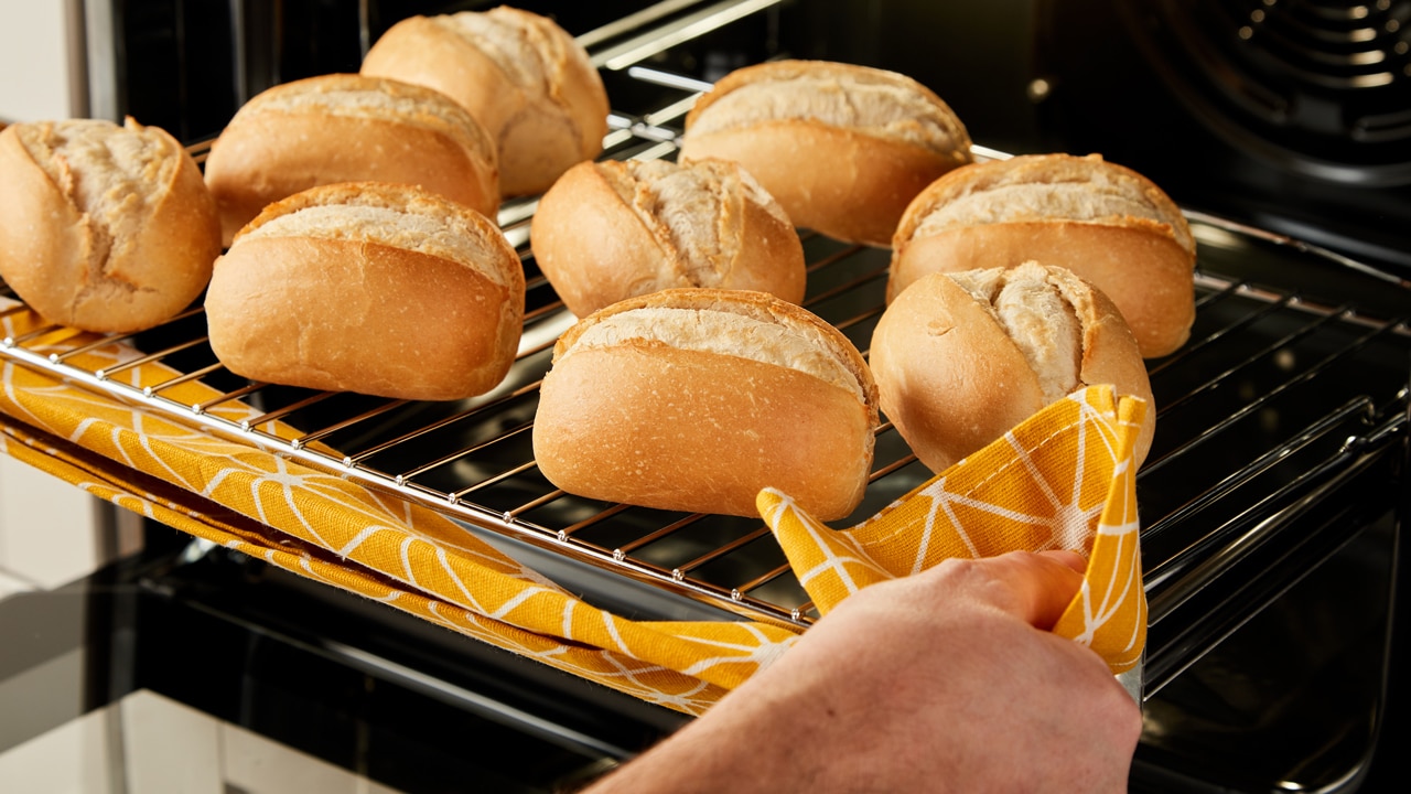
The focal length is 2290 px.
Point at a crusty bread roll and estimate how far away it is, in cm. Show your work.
Position in the image: (709, 407)
Endpoints: (539, 398), (875, 412)
Size in the image = sqrt((875 - 539)**2 + (412 - 398)**2) = 336 px
Physical size ~ 10.0 cm
Depth = focal length * physical size / size in the image = 2290 * 10.0 / 336 = 68.2 cm
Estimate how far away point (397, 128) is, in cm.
82.7
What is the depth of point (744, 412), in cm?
67.2
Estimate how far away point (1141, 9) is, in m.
0.856
